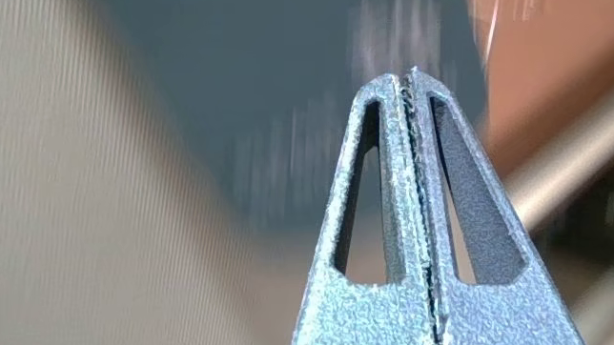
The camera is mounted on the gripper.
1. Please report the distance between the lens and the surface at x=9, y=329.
229 mm
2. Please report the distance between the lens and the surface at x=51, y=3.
188 mm
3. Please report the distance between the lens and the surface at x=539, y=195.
785 mm
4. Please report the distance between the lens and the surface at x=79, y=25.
196 mm
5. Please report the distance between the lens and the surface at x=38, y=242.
221 mm
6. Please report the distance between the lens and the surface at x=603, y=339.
1023 mm
